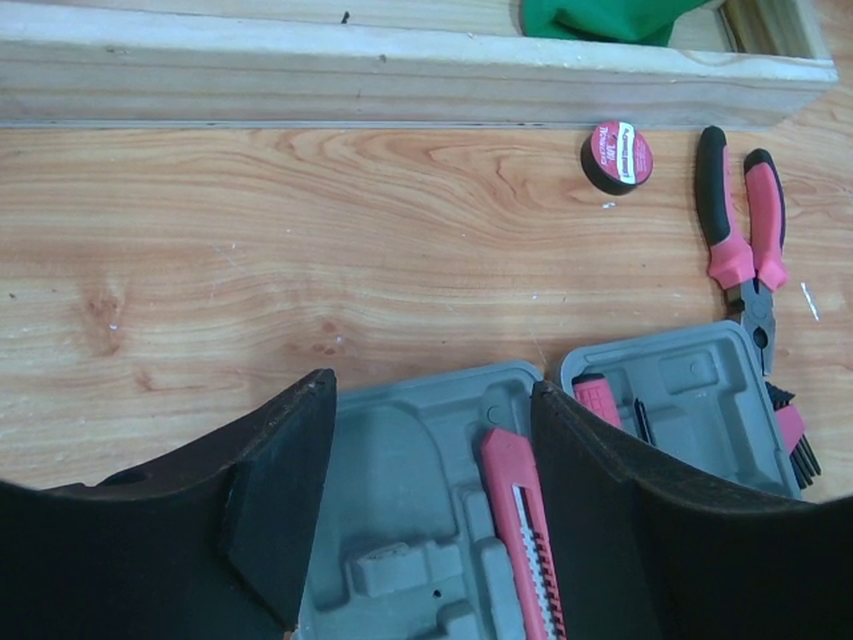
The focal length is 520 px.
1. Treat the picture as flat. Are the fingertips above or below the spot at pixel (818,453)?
above
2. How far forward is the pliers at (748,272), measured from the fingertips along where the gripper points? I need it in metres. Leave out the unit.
0.138
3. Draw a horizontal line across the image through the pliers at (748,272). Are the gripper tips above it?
no
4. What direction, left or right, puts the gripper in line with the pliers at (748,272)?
right
